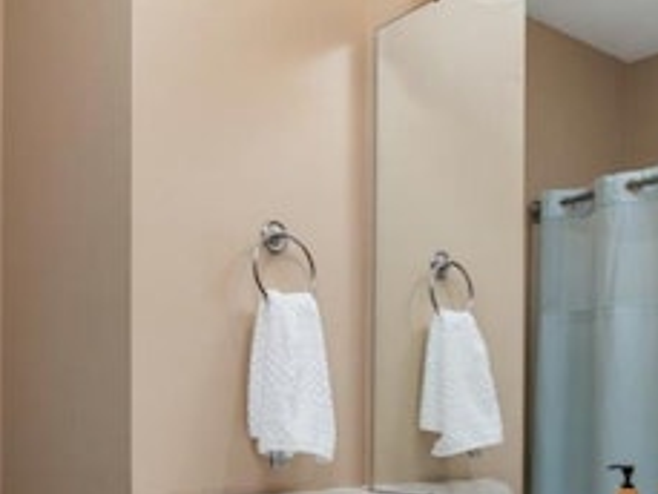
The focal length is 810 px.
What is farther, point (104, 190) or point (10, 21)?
point (10, 21)

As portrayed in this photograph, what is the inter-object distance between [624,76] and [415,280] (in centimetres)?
56

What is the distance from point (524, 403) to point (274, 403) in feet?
1.63

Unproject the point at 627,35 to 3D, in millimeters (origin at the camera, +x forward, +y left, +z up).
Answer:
(1602, -517, 357)

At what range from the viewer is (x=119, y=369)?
4.96 ft

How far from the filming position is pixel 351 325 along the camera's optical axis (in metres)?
1.89

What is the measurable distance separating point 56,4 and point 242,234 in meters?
0.71

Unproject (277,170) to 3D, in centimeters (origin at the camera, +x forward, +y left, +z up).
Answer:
(180, 12, 15)

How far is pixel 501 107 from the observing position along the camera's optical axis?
1792mm

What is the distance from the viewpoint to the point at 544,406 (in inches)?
63.3

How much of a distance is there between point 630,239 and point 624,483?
436mm

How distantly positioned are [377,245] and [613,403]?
64 cm

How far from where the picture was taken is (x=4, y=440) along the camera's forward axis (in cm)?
195

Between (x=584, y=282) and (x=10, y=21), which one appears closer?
(x=584, y=282)

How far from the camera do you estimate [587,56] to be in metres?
1.65

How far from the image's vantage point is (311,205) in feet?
6.07

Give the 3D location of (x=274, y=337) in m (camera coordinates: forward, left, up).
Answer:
(1.63, 0.12, -0.19)

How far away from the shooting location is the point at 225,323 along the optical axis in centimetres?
164

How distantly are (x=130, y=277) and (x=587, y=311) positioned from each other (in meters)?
0.87

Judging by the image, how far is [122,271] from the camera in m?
1.54
